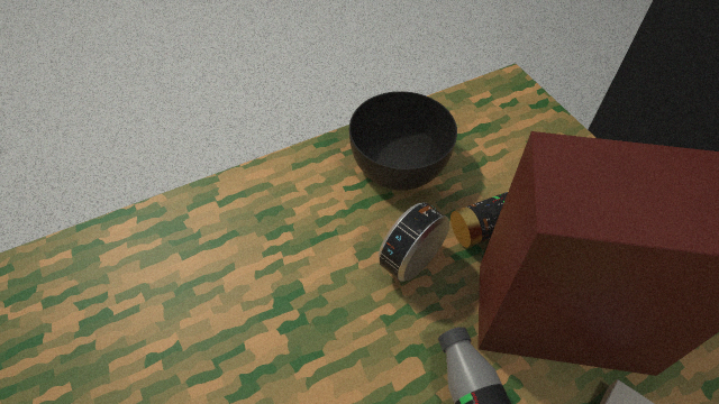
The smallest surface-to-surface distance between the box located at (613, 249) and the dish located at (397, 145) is 11.6 cm.
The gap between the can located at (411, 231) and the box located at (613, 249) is 4.5 cm.
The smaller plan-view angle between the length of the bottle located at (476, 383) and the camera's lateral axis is 73 degrees.
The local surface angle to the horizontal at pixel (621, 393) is 0 degrees.
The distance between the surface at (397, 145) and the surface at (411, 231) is 20.3 cm.
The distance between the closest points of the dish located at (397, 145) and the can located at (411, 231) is 5.1 cm.
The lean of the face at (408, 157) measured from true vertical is 90 degrees.
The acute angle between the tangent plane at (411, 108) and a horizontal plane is 81 degrees.
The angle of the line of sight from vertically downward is 36 degrees.
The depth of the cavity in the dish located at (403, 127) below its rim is 5.3 cm.
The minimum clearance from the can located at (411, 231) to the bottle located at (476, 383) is 7.0 cm.
